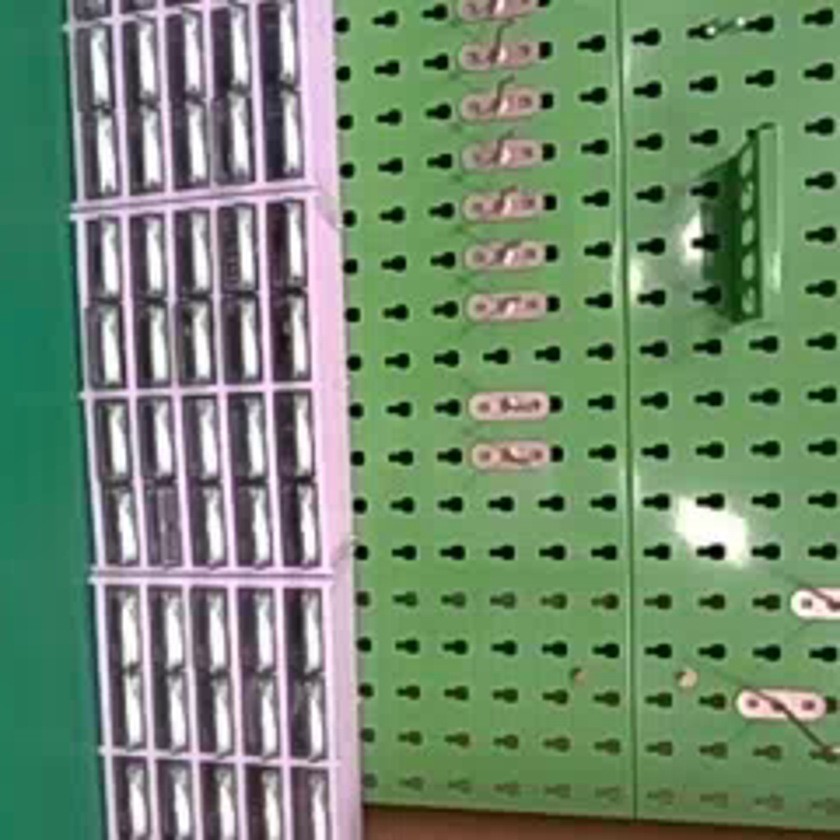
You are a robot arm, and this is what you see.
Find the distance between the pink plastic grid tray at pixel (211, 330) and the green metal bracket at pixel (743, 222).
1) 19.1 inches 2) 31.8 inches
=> 1
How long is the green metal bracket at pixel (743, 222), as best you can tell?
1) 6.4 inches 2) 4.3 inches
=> 1
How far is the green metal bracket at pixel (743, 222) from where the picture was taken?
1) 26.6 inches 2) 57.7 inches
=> 1
